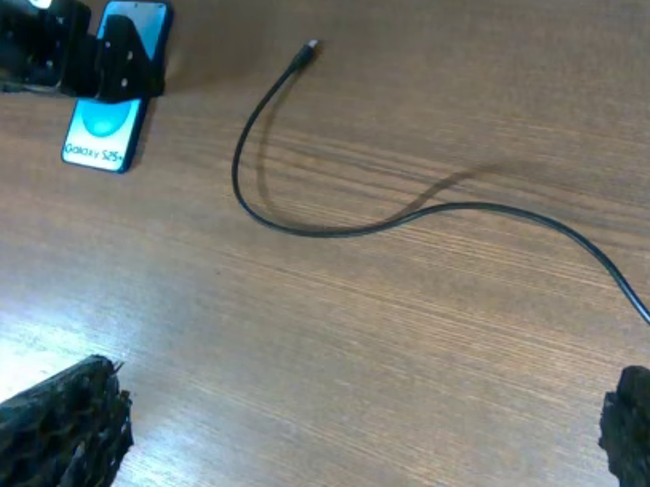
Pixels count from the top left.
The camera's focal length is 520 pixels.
> How far to go forward till I'm level with the phone at (99, 144)? Answer in a sentence.
The axial distance from the jaws to the phone at (99, 144) is 35.9 centimeters.
> how far is the phone at (99, 144) off the gripper centerline, left or right? Answer in a sentence.
Measured sideways from the fingers, the position of the phone at (99, 144) is 24.1 centimeters left.
